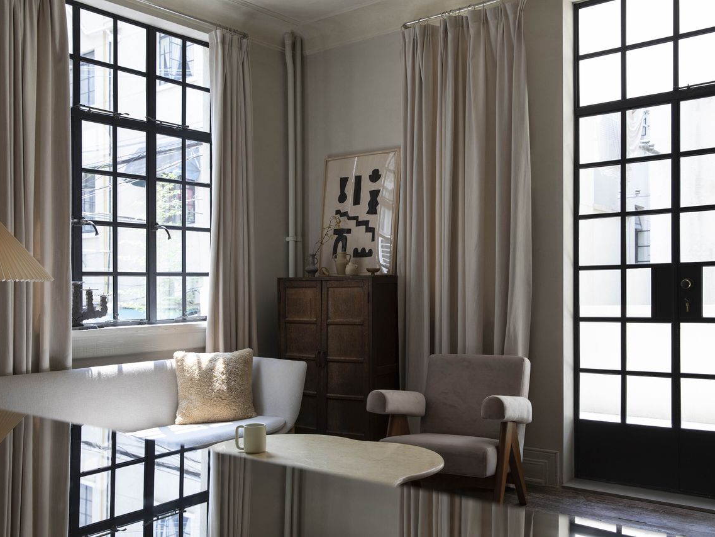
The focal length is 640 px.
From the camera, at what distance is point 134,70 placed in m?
4.68

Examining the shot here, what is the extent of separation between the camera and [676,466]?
3996 millimetres

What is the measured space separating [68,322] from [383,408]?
2004 mm

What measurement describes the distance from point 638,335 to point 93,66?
412 cm

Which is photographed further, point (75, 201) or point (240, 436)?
point (75, 201)

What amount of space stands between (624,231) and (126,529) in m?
4.26

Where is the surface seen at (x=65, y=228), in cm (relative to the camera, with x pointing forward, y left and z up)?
(392, 181, 25)

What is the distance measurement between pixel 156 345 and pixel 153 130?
1605 millimetres

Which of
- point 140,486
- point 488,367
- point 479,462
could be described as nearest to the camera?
point 140,486

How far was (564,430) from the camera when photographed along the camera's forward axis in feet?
13.9

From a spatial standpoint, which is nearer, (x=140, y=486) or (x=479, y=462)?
(x=140, y=486)

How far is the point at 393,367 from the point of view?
477cm

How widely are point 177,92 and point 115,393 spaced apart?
7.96 feet

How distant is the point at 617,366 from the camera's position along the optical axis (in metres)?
4.24

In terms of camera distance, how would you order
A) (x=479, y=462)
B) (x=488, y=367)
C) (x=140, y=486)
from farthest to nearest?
(x=488, y=367) > (x=479, y=462) > (x=140, y=486)

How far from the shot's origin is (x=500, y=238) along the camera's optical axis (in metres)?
4.37

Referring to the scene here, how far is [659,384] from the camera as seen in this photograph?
161 inches

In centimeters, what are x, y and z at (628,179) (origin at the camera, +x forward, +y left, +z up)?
(430, -181, 59)

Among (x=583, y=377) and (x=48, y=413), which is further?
(x=583, y=377)

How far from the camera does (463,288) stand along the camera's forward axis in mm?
4509

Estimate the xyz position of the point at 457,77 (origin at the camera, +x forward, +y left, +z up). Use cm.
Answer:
(466, -73, 139)

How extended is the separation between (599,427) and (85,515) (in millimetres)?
4251

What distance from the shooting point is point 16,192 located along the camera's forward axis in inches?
144
